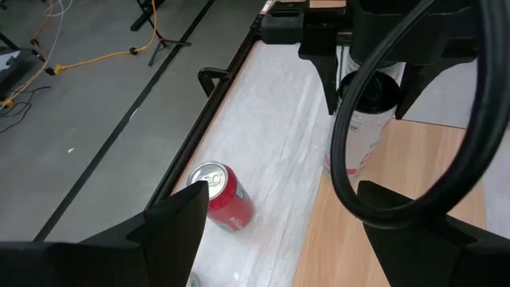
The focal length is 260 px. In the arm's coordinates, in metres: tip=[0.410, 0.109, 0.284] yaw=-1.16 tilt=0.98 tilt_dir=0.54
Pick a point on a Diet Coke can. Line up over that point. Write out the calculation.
Diet Coke can: pixel (372, 115)
Where the gripper would land: (307, 280)
Offset right in the picture ≈ 0.076 m
Offset up in the picture ≈ 0.107 m
Picture right, in the arm's axes = (cos(yaw), sin(yaw)) = (cos(-1.16), sin(-1.16)) = (0.399, -0.917)
Picture up, in the arm's axes = (-sin(yaw), cos(yaw)) = (0.917, 0.399)
Move = offset right · picture right + offset up · picture up = 0.076 · (0.399, -0.917) + 0.107 · (0.917, 0.399) = (0.128, -0.027) m
Goal = tip + move = (0.410, 0.109) + (0.128, -0.027) = (0.538, 0.082) m
Distance to move = √(0.128² + (-0.027)²) = 0.131 m
Already lined up (within 0.02 m)? 0.131 ≥ 0.02, so no
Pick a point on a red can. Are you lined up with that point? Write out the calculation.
Red can: pixel (231, 203)
Where the gripper would land: (307, 280)
Offset right in the picture ≈ -0.083 m
Offset up in the picture ≈ 0.081 m
Picture right, in the arm's axes = (cos(yaw), sin(yaw)) = (cos(-1.16), sin(-1.16)) = (0.399, -0.917)
Picture up, in the arm's axes = (-sin(yaw), cos(yaw)) = (0.917, 0.399)
Move = offset right · picture right + offset up · picture up = -0.083 · (0.399, -0.917) + 0.081 · (0.917, 0.399) = (0.041, 0.108) m
Goal = tip + move = (0.410, 0.109) + (0.041, 0.108) = (0.451, 0.217) m
Distance to move = √(0.041² + 0.108²) = 0.116 m
Lined up (within 0.02 m)? 0.116 ≥ 0.02, so no
